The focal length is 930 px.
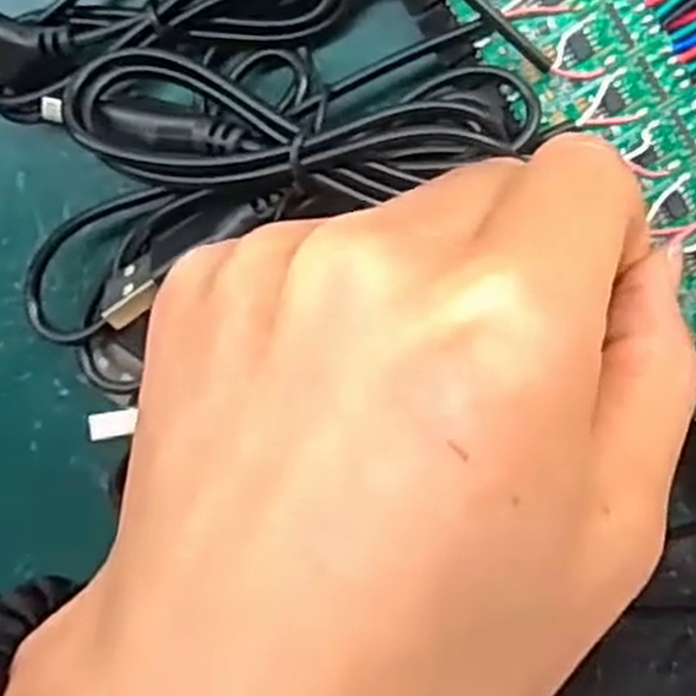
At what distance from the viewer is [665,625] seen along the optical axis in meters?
0.321

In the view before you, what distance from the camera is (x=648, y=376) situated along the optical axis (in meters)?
0.146

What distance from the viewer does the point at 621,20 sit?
0.167 m

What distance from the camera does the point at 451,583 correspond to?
117 mm

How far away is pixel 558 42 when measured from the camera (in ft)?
0.559

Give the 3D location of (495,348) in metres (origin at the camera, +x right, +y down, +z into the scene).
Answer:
(0.017, 0.000, 0.108)

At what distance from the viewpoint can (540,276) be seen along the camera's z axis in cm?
11.1

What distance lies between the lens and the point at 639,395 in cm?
14.4

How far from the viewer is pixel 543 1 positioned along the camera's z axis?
0.168 meters

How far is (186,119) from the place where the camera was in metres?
0.170
